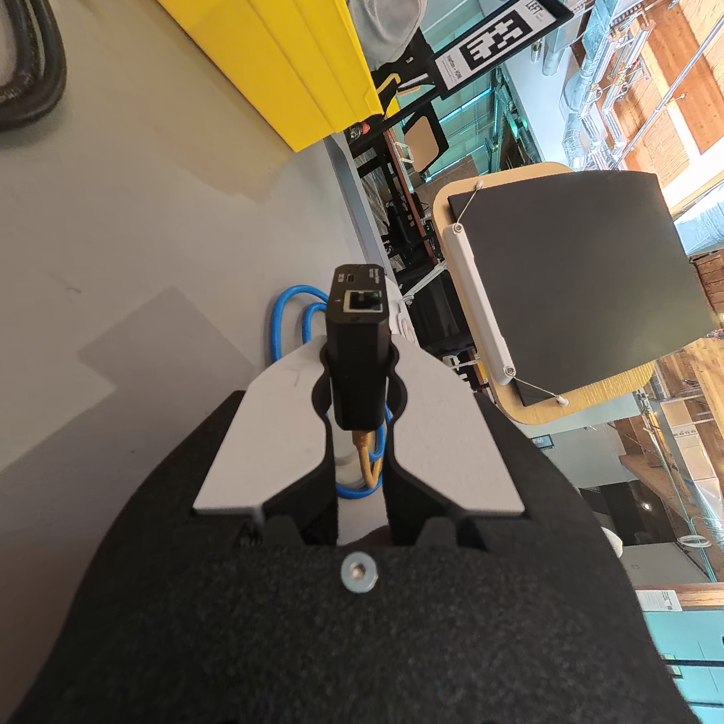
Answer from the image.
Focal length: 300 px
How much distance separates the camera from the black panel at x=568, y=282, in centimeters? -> 41.0 centimeters
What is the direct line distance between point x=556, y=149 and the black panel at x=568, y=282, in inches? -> 215.9 inches
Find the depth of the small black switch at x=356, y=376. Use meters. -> 0.108 meters
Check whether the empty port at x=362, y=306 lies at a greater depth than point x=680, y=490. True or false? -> False
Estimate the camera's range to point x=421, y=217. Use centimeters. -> 229.3 centimeters
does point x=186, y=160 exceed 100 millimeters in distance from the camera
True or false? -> True
